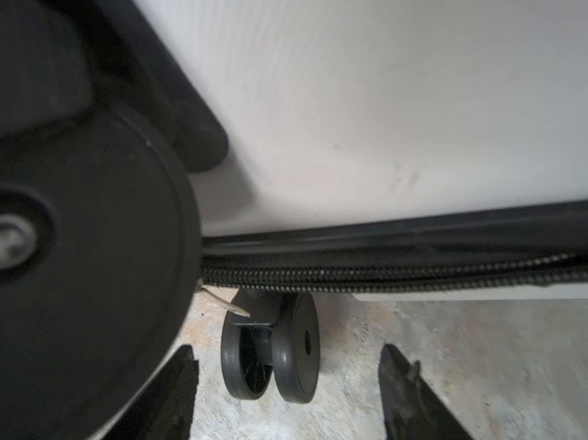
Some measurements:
From fingertips to the zipper at (559, 267), what's the distance?
(A) 0.05 metres
(B) 0.08 metres
B
To point my fingers straight at the caster wheel at (246, 372), up or down in my image?
(A) up
(B) down
B
How far is the caster wheel at (246, 372) from where the picture was taken?
(A) 0.17 metres
(B) 0.11 metres
A
Is the caster wheel at (246, 372) left or right of the gripper, and by how much? No need to be exact.
0.02 metres left.
